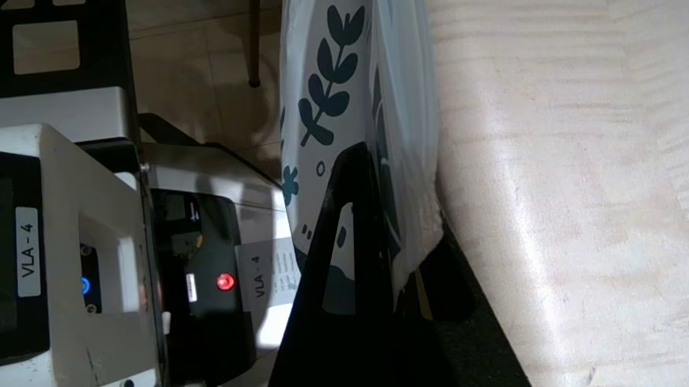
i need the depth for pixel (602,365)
294mm from the camera.
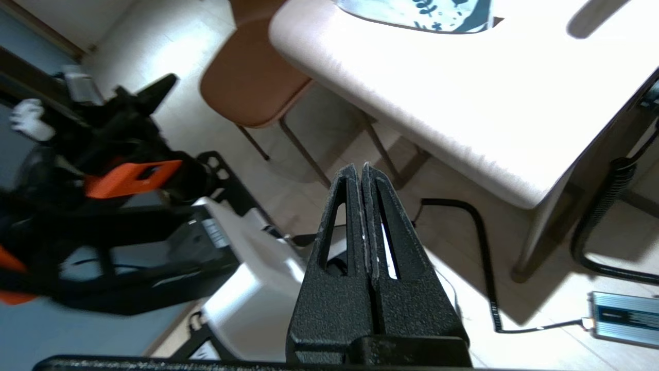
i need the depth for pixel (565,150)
284mm from the camera.
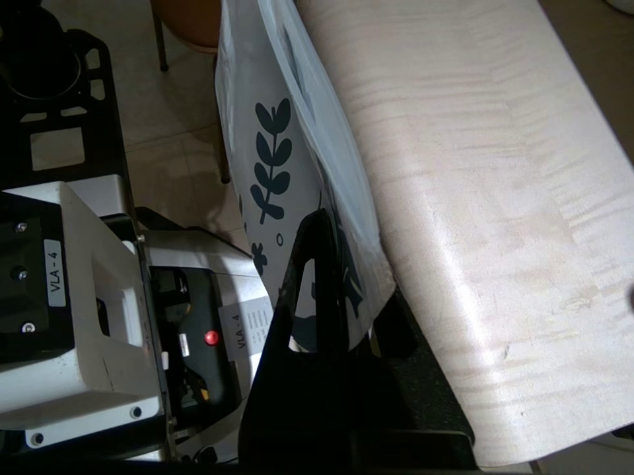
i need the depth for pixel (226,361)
757mm from the camera.
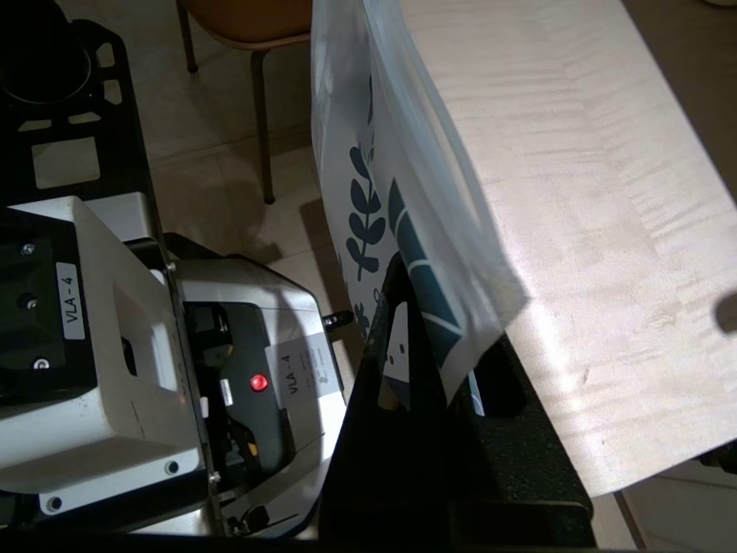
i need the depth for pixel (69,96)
536mm from the camera.
